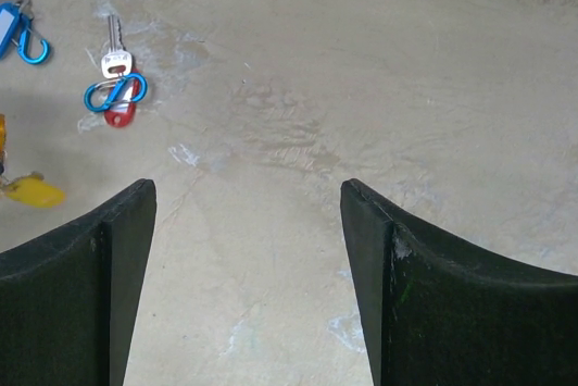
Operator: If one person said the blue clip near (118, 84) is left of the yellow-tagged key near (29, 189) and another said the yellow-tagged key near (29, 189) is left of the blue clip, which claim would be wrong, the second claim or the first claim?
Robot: the first claim
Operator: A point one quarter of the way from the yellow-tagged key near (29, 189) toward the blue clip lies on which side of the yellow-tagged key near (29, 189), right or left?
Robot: right
